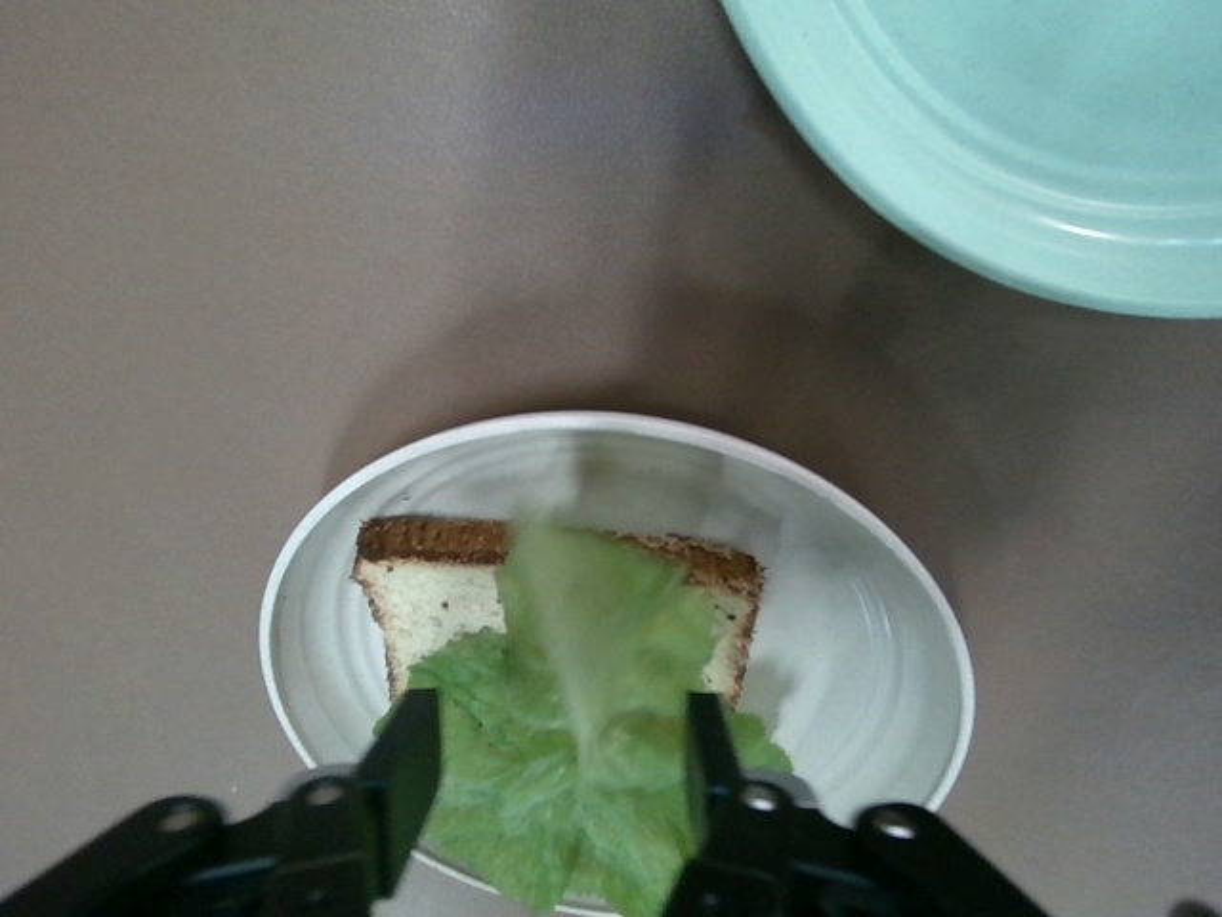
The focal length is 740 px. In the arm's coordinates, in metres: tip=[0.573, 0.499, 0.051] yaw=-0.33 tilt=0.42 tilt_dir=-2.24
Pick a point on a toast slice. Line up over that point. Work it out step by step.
Toast slice: pixel (426, 568)
Going straight down, the gripper lands at: (568, 725)
Error right in the image ~ -0.044 m
Error up in the image ~ 0.012 m
Image right, in the arm's axes = (cos(yaw), sin(yaw)) = (cos(-0.33), sin(-0.33)) = (0.946, -0.324)
Image up, in the arm's axes = (-sin(yaw), cos(yaw)) = (0.324, 0.946)
Move = error right * image right + error up * image up = -0.044 * (0.946, -0.324) + 0.012 * (0.324, 0.946) = (-0.038, 0.026) m
Target = tip + move = (0.573, 0.499) + (-0.038, 0.026) = (0.535, 0.525) m
Distance to move = sqrt((-0.038)**2 + 0.026**2) = 0.046 m
Already lined up (within 0.02 m)? 0.046 >= 0.02, so no
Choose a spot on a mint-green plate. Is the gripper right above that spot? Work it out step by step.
Mint-green plate: pixel (1037, 138)
Going straight down, the gripper lands at: (568, 725)
Error right in the image ~ 0.085 m
Error up in the image ~ 0.117 m
Image right, in the arm's axes = (cos(yaw), sin(yaw)) = (cos(-0.33), sin(-0.33)) = (0.946, -0.324)
Image up, in the arm's axes = (-sin(yaw), cos(yaw)) = (0.324, 0.946)
Move = error right * image right + error up * image up = 0.085 * (0.946, -0.324) + 0.117 * (0.324, 0.946) = (0.118, 0.083) m
Target = tip + move = (0.573, 0.499) + (0.118, 0.083) = (0.691, 0.582) m
Distance to move = sqrt(0.118**2 + 0.083**2) = 0.144 m
Lined up (within 0.02 m)? 0.144 >= 0.02, so no
